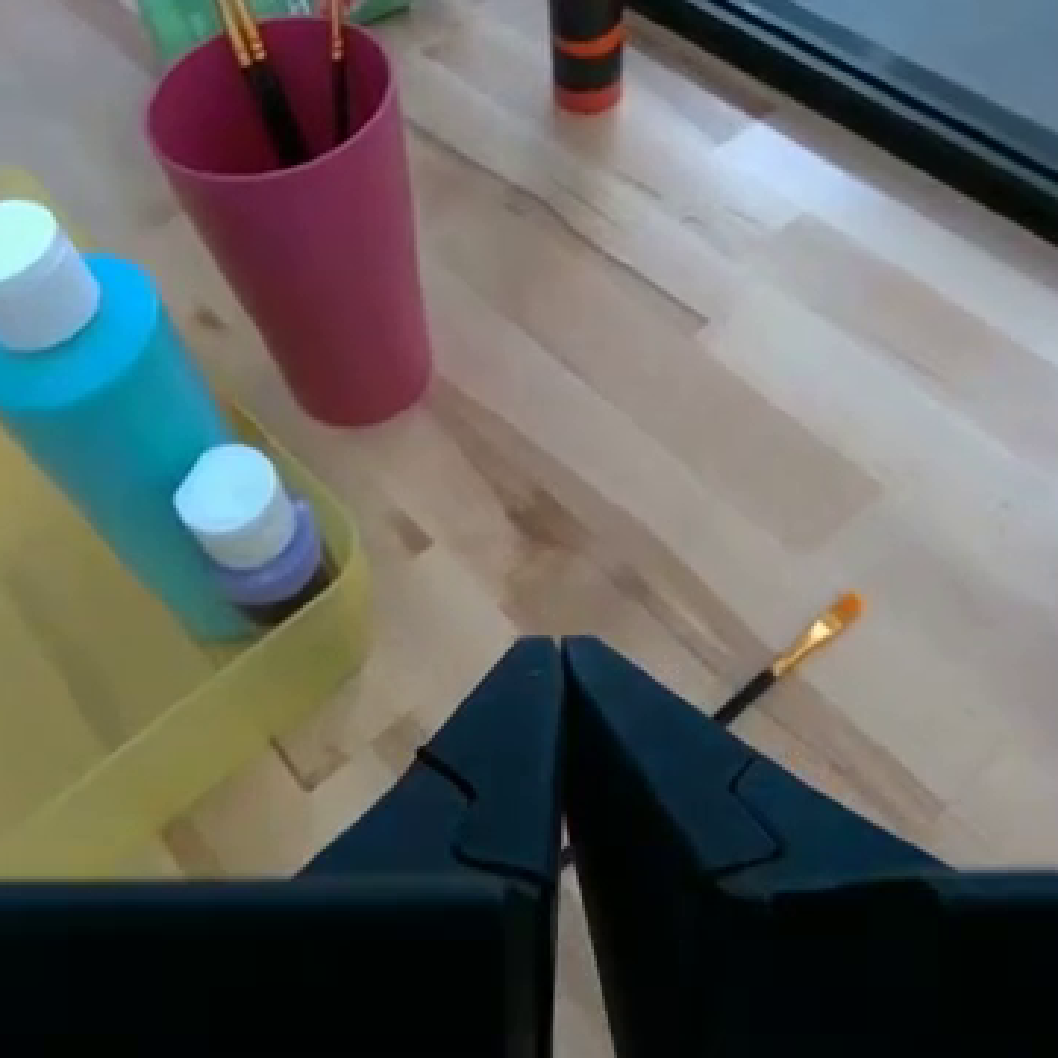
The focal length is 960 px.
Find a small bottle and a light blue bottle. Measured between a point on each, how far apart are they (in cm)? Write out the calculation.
Small bottle: at (251, 527), depth: about 24.1 cm
Light blue bottle: at (74, 362), depth: about 21.9 cm
Gap in the image plane: about 5.2 cm
Depth gap = 24.1 - 21.9 = 2.2 cm
Distance = sqrt(gap in the image plane^2 + depth gap^2) = sqrt(5.2^2 + 2.2^2) = 5.6 cm
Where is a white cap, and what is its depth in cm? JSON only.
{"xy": [16, 268], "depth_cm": 20.3}
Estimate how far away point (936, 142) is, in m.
0.402
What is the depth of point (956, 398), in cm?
35.2
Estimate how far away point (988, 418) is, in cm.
34.6
